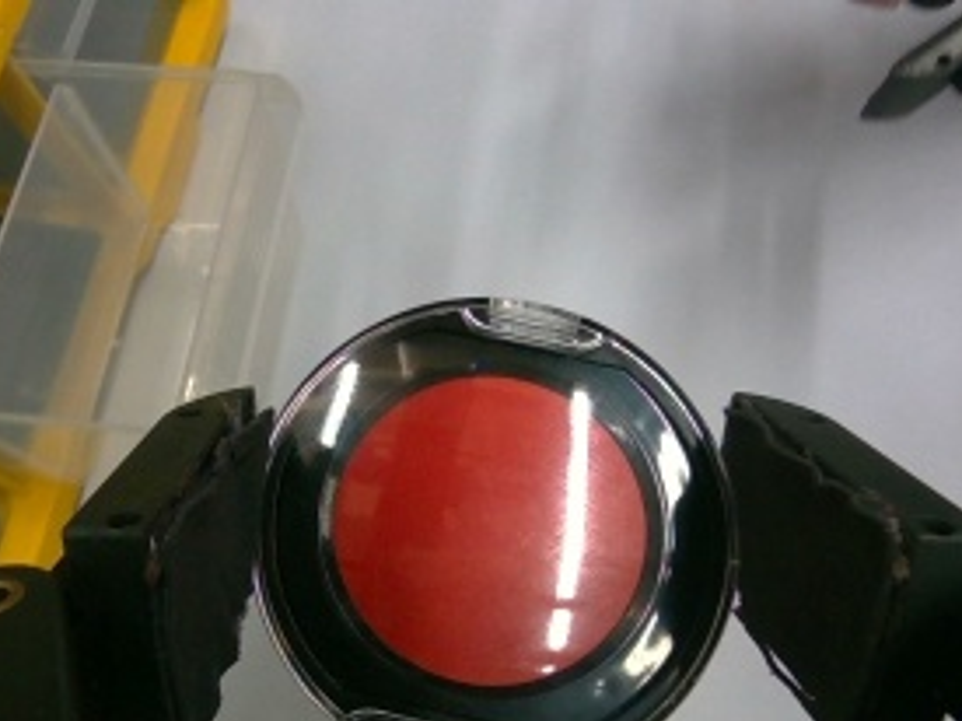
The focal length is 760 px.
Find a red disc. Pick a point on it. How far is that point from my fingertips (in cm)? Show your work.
Where the fingertips would meet: at (484, 470), depth ≈ 11.4 cm
Red disc: at (487, 509), depth ≈ 8.9 cm
Ahead = object depth - fingertip depth = 8.9 - 11.4 = -2.5 cm
Right of the fingertips ≈ -0.2 cm
Down from the fingertips ≈ 0.3 cm
Straight-line distance = sqrt(ahead^2 + right^2 + down^2) = sqrt((-2.5)^2 + (-0.2)^2 + 0.3^2) = 2.5 cm
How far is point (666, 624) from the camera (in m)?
0.088
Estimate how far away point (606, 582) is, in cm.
8.8
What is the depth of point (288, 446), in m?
0.094
